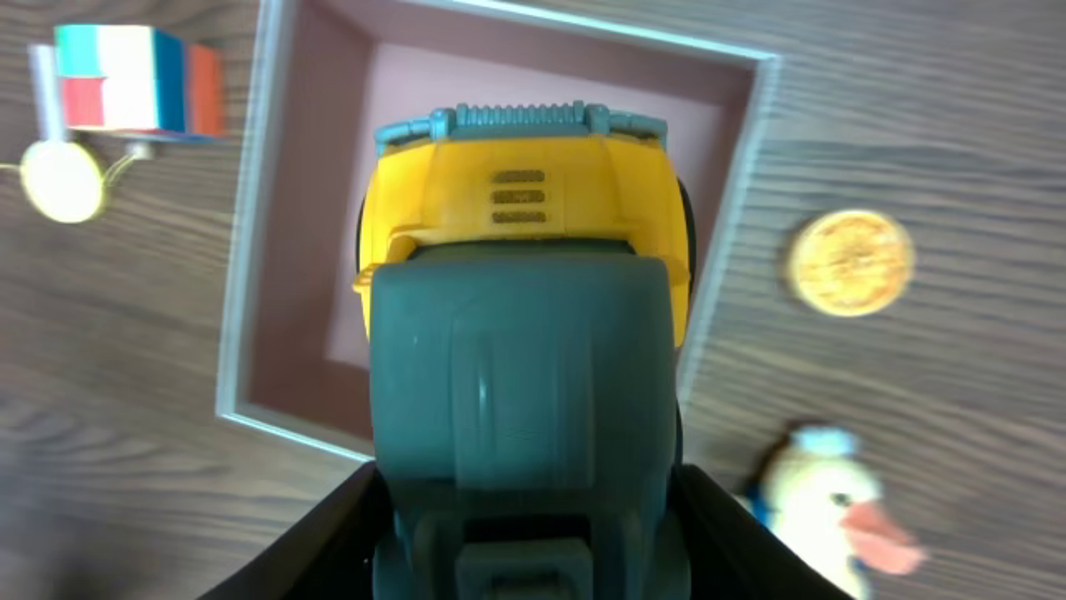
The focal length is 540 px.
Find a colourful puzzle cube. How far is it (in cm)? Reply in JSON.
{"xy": [139, 77], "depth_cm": 26.8}
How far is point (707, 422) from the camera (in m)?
0.301
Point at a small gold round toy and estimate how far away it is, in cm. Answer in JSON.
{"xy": [853, 252], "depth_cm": 25.4}
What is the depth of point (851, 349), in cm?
28.3
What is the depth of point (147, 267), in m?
0.341
